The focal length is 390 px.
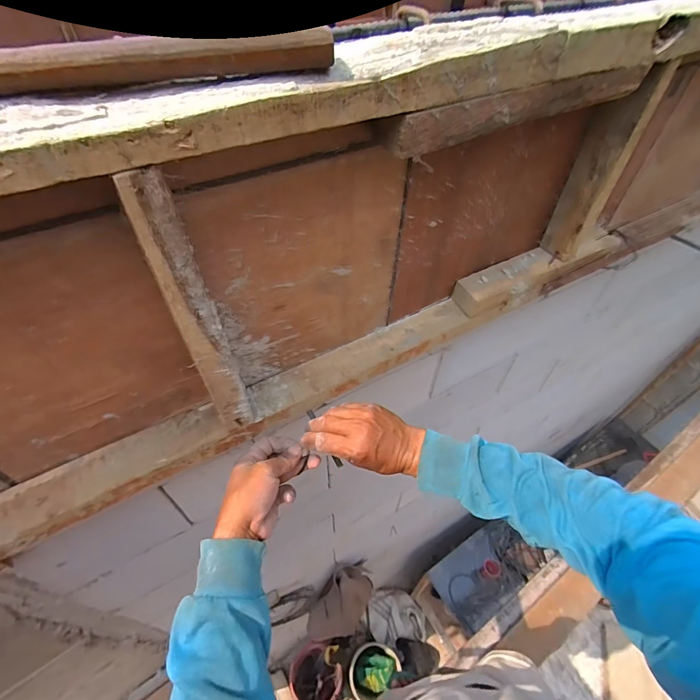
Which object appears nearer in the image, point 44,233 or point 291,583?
point 44,233

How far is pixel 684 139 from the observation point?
2.331 ft

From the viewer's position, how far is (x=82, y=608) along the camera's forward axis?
2.502ft

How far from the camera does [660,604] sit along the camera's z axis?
284 millimetres

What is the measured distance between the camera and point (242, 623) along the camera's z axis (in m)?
0.341

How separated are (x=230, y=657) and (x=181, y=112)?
0.413 metres

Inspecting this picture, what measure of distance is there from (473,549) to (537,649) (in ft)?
3.581

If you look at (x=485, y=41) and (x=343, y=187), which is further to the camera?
(x=343, y=187)

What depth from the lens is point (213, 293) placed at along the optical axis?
0.411 metres

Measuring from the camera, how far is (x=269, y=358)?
0.533 metres

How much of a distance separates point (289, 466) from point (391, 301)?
285 millimetres

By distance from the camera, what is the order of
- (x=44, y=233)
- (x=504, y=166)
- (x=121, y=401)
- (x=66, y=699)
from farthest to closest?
(x=66, y=699) → (x=504, y=166) → (x=121, y=401) → (x=44, y=233)

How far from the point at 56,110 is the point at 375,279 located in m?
0.375

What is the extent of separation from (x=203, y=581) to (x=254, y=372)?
0.849 ft

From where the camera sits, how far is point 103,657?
0.941 m

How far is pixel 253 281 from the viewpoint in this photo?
43.2 cm

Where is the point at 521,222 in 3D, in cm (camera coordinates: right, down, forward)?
(28.0, -20.9, 63.6)

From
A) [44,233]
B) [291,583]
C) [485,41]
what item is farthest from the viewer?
[291,583]

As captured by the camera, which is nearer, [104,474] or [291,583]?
[104,474]

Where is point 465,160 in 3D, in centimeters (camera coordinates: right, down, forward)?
(14.0, -23.0, 47.4)

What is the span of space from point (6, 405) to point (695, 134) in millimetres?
1120

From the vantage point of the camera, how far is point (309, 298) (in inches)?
19.63

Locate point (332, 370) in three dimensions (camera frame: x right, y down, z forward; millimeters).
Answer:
(-25, 30, 568)
